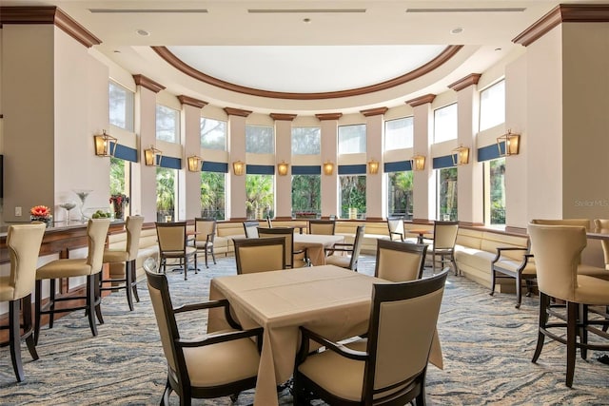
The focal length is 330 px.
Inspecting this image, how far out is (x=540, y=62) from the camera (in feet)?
15.8

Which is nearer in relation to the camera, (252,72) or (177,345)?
(177,345)

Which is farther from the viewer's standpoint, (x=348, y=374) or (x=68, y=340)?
(x=68, y=340)

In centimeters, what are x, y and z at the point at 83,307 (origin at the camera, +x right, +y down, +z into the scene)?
(-235, 111, 346)

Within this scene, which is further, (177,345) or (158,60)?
(158,60)

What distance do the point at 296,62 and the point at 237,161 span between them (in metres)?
3.34

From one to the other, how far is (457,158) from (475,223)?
1602 millimetres

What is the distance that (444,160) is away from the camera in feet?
26.4

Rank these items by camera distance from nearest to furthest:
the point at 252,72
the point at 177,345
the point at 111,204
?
1. the point at 177,345
2. the point at 111,204
3. the point at 252,72

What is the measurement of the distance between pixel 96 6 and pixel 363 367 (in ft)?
17.1

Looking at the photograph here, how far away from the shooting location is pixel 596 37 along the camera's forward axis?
441 cm

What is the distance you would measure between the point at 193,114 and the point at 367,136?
4.92 m

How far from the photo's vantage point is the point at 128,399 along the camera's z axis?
7.57 ft

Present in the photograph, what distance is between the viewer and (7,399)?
232 centimetres

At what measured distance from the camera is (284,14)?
448 centimetres

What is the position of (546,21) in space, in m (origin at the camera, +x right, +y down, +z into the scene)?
(3.37, -2.53, 4.53)

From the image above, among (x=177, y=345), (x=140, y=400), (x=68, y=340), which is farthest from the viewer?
(x=68, y=340)

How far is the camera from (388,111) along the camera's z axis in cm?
944

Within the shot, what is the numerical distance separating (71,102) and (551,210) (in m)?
7.08

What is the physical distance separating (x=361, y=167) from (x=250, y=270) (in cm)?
720

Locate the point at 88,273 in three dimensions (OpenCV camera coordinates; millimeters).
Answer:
(-2292, 749, 3461)

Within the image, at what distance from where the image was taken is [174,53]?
22.5ft

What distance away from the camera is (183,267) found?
7.06 metres
